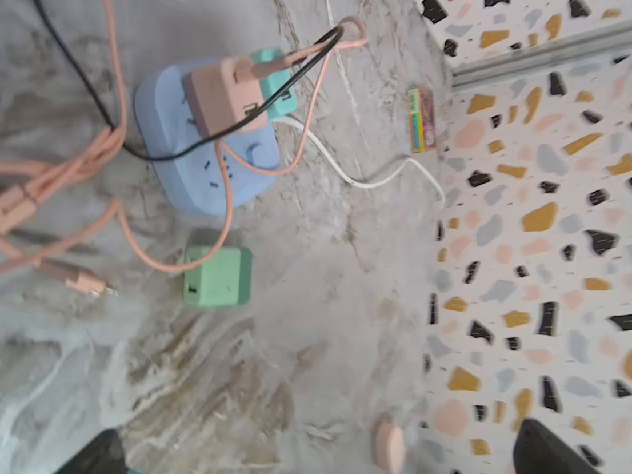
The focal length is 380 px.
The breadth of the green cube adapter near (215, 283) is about 4.9 centimetres.
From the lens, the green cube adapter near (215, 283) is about 27.7 centimetres away.
